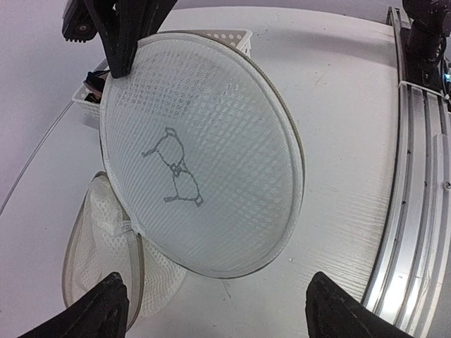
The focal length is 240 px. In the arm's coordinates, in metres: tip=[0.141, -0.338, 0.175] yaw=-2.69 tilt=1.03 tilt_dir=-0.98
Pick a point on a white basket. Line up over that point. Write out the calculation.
White basket: at (240, 36)
Going straight down, the gripper lands at: (255, 297)
Error right in the picture ≈ 0.017 m (measured in the arm's xy plane; from this camera angle, the point appears left of the landing spot)
Error up in the picture ≈ 0.364 m
Picture right, in the arm's axes = (cos(yaw), sin(yaw)) = (cos(-2.69), sin(-2.69)) = (-0.900, -0.436)
Picture up, in the arm's axes = (-sin(yaw), cos(yaw)) = (0.436, -0.900)
Move = error right × picture right + error up × picture up = 0.017 × (-0.900, -0.436) + 0.364 × (0.436, -0.900) = (0.143, -0.335) m
Goal = tip + move = (0.141, -0.338) + (0.143, -0.335) = (0.284, -0.673) m
Distance to move = √(0.143² + (-0.335)²) = 0.364 m
Lined up already (within 0.02 m)? 0.364 ≥ 0.02, so no
